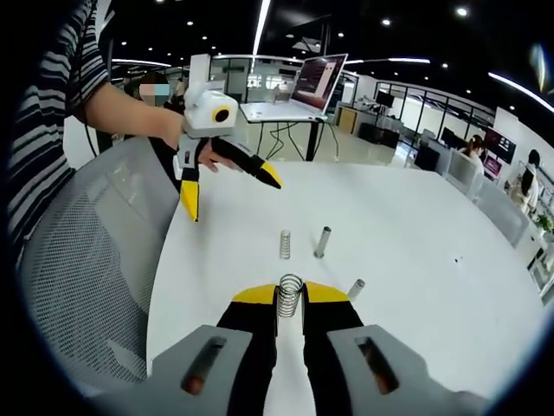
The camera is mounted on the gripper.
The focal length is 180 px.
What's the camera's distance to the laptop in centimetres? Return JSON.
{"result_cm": 57.0}
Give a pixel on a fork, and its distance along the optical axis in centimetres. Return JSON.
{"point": null, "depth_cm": null}
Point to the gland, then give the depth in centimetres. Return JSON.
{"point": null, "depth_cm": null}
